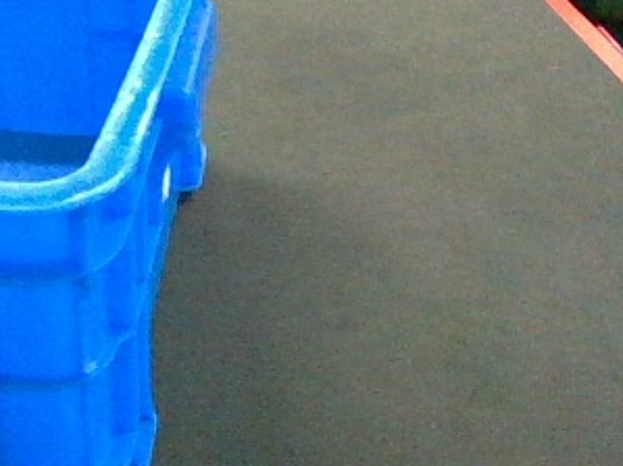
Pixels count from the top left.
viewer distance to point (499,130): 68.0 centimetres.
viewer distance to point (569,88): 77.0 centimetres.
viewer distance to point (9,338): 25.3 centimetres.
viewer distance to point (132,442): 32.0 centimetres.
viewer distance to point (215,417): 38.4 centimetres.
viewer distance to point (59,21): 51.2 centimetres.
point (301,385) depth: 40.7 centimetres.
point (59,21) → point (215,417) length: 27.9 centimetres.
